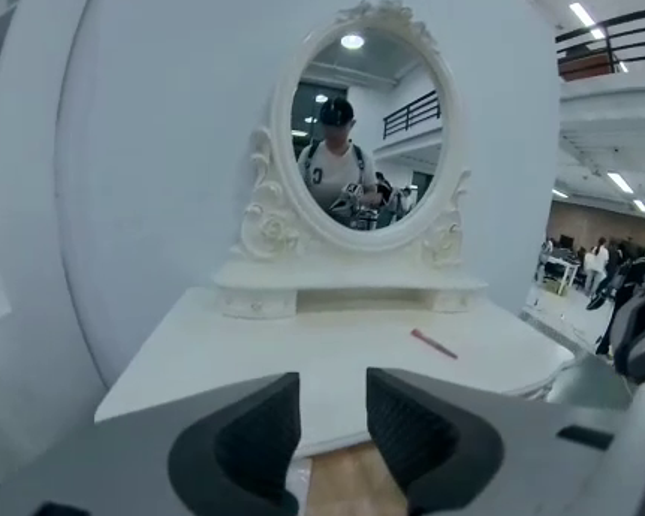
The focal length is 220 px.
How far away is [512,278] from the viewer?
80.5 cm

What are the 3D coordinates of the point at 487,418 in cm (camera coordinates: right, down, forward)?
(4.6, 4.5, 4.6)

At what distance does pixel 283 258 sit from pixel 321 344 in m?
0.252

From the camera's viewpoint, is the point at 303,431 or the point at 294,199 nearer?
the point at 303,431

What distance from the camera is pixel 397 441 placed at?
0.237ft

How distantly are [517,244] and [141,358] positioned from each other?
48.52 inches

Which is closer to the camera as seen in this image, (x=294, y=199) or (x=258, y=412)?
(x=258, y=412)

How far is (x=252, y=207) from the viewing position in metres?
0.537

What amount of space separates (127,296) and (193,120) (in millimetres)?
568

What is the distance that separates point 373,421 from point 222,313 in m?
0.477

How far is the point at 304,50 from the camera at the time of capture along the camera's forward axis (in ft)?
1.440

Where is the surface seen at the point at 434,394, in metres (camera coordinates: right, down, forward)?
(0.039, 0.048, 0.067)

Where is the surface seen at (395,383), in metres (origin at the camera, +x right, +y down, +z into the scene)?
(0.029, 0.050, 0.081)

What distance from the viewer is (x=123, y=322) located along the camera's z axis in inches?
23.91

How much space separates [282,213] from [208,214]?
0.687 ft

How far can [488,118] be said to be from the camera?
0.586 m

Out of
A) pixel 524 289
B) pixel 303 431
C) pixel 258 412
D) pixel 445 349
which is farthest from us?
pixel 524 289

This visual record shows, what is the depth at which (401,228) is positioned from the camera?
24.72 inches

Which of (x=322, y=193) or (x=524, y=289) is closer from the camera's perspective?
(x=322, y=193)

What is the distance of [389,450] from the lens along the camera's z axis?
0.250 ft

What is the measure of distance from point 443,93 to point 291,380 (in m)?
0.798

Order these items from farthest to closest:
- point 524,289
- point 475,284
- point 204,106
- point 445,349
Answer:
1. point 524,289
2. point 475,284
3. point 204,106
4. point 445,349

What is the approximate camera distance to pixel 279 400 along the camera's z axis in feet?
0.284
